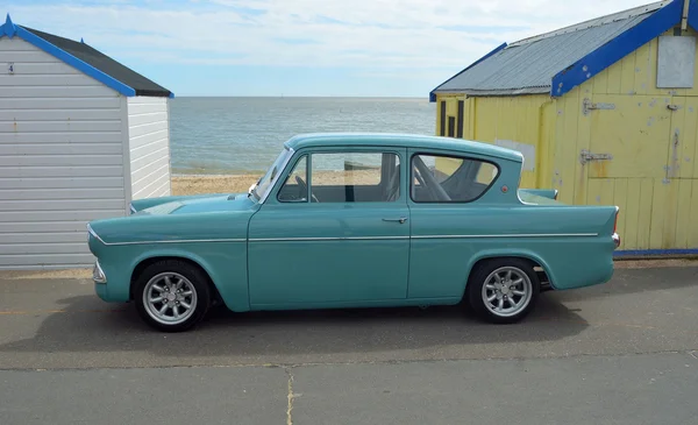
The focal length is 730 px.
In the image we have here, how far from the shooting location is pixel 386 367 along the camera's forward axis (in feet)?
17.6

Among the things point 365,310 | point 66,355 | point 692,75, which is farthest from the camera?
point 692,75

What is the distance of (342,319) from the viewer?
6.60m

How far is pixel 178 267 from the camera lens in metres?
6.06

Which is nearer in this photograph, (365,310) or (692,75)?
(365,310)

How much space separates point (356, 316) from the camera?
671 cm

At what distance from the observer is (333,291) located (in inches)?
243

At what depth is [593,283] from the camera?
6.45 m

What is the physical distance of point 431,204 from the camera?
20.6 ft

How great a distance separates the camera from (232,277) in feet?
20.0

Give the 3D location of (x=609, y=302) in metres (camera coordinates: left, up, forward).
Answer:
(-2.55, -0.88, 7.17)

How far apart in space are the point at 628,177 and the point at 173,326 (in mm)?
5993

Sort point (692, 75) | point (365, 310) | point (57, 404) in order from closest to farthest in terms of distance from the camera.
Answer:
point (57, 404) < point (365, 310) < point (692, 75)

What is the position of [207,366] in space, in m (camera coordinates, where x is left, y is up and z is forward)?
(1.04, -1.13, 5.40)

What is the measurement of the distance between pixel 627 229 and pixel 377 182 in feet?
14.2

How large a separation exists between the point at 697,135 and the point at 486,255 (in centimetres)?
454

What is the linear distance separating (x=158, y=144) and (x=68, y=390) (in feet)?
21.5

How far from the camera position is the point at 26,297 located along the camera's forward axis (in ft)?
24.7

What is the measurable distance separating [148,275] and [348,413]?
2.36 m

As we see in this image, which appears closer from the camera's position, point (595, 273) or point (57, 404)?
point (57, 404)

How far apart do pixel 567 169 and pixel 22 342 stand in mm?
6371

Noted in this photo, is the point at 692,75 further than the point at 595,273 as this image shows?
Yes

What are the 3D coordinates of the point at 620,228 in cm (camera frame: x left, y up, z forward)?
(-343, -21, 922)
